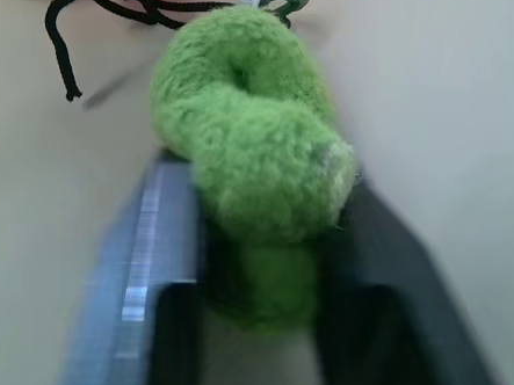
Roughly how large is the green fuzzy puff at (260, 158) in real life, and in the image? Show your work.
Physical span ≈ 5.9 cm
Edge pixels: (212, 12), (313, 316)
Span in the image = √((313 - 212)² + (316 - 12)²) = 320 px
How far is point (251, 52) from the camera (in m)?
0.09
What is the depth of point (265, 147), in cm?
6.9
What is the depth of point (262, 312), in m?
0.07
